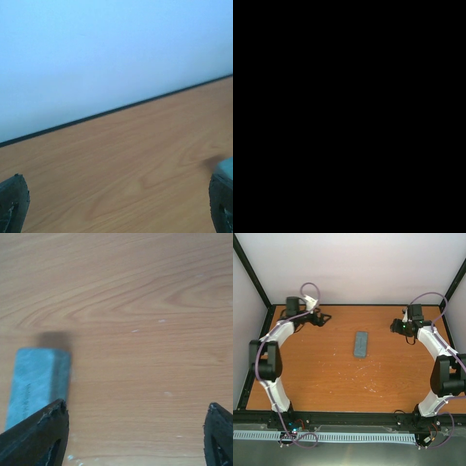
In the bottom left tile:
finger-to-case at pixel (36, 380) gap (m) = 0.201
